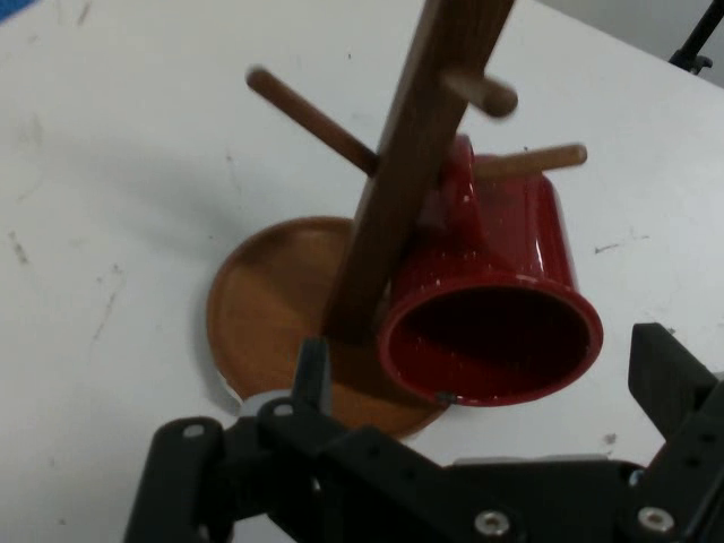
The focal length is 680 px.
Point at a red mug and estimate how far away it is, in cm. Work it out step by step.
Location: (489, 325)
Endpoints: (458, 403), (551, 185)
Size in pixels = √((551 − 458)² + (403 − 185)²) = 237 px
Physical size ≈ 11.6 cm
Depth = focal length × physical size / size in pixels = 680 × 11.6 / 237 = 33.3 cm
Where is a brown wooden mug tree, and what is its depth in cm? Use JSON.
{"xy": [310, 276], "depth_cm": 39.5}
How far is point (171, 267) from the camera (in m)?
0.399
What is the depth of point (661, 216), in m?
0.519
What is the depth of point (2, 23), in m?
0.487
